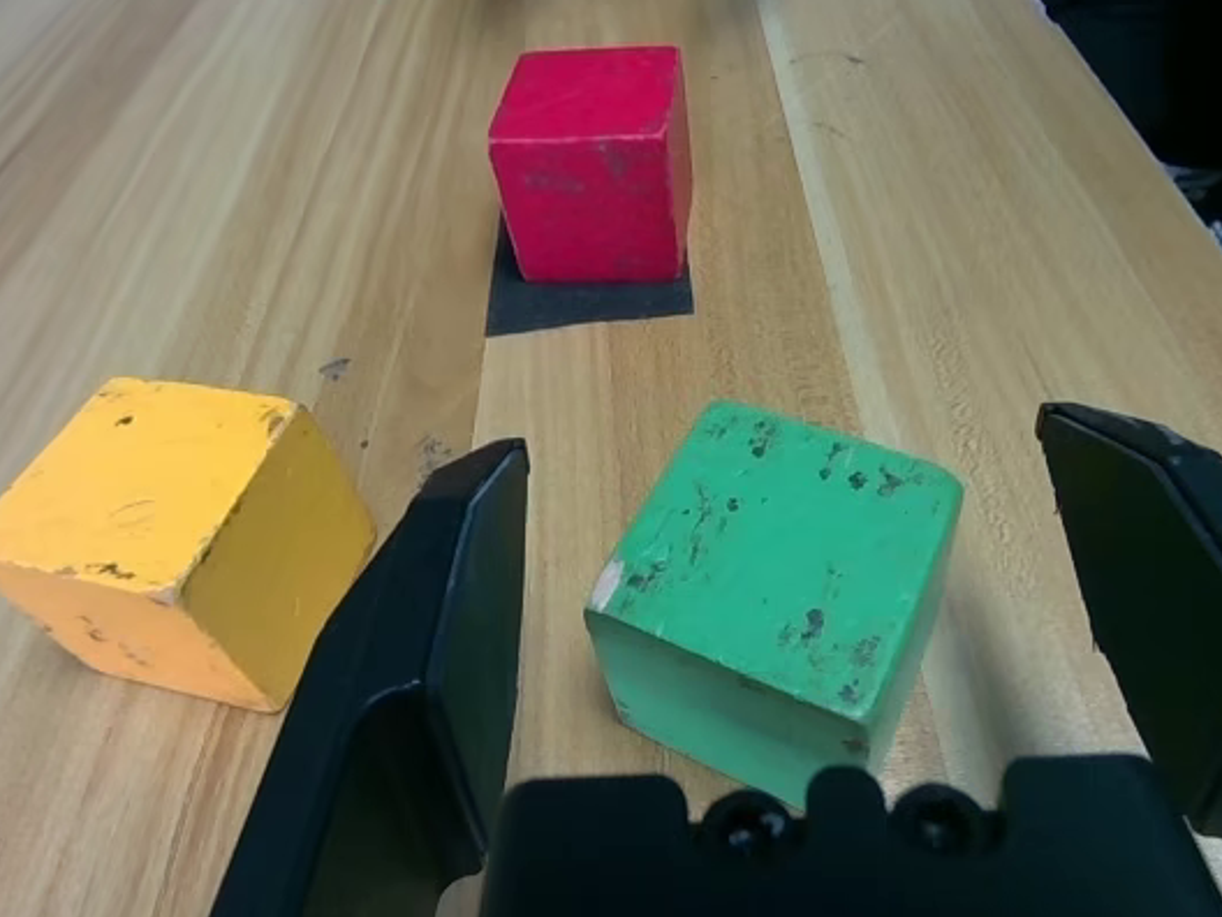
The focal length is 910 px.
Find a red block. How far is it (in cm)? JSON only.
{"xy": [589, 135], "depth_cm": 19.4}
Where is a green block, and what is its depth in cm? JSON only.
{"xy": [762, 607], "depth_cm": 11.4}
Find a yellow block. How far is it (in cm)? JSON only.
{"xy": [188, 533], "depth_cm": 13.4}
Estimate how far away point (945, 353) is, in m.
0.197
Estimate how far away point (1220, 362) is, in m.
0.188
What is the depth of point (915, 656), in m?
0.127
